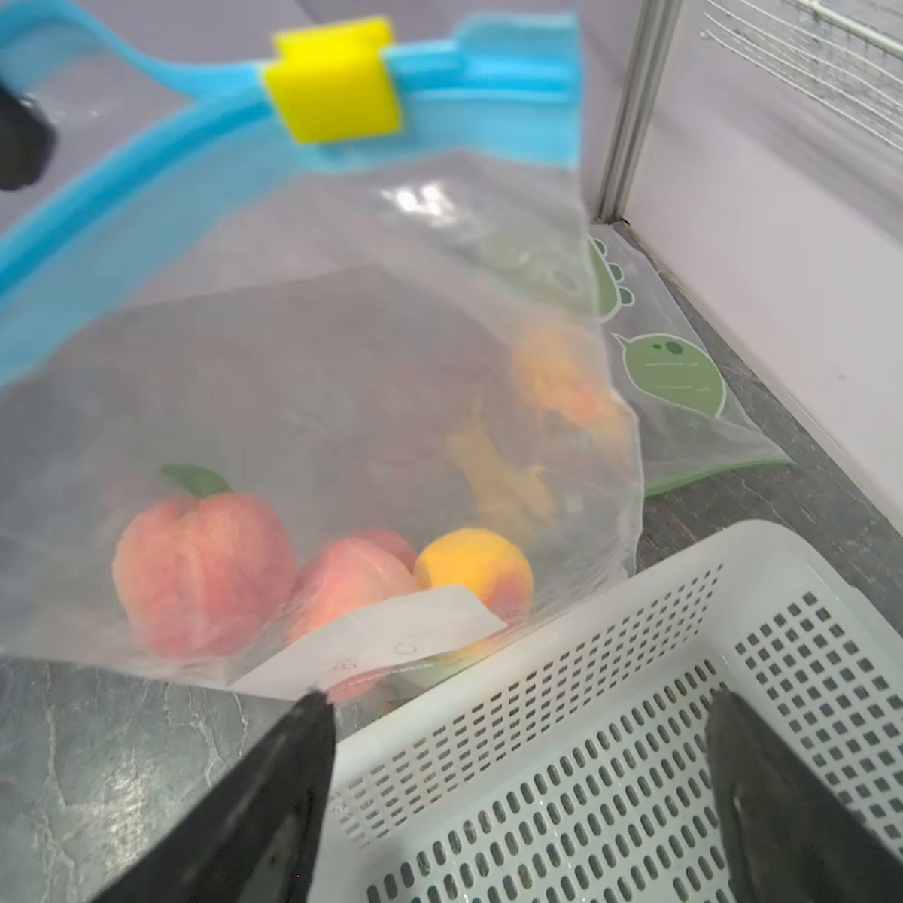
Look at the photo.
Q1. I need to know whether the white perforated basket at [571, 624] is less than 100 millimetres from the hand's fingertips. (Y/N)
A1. N.

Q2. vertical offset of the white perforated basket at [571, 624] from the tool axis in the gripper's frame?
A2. Down: 118 millimetres.

